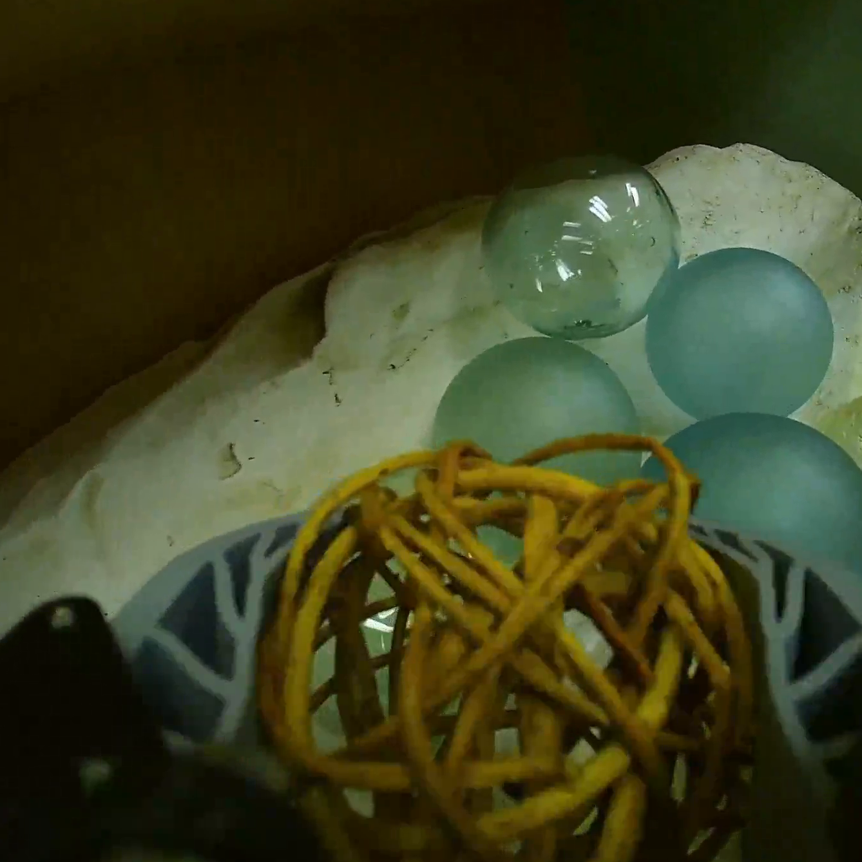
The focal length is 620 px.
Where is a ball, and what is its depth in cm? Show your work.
Location: (739, 328)
Edge pixels: (646, 336), (832, 328)
Span in the image = sqrt((832 - 646)^2 + (336 - 328)^2) = 186 px
Physical span: about 9.2 cm
Depth = focal length * physical span / span in the image = 620 * 9.2 / 186 = 30.7 cm
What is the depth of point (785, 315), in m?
0.295
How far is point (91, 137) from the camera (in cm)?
31.1
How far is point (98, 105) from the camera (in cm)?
31.0
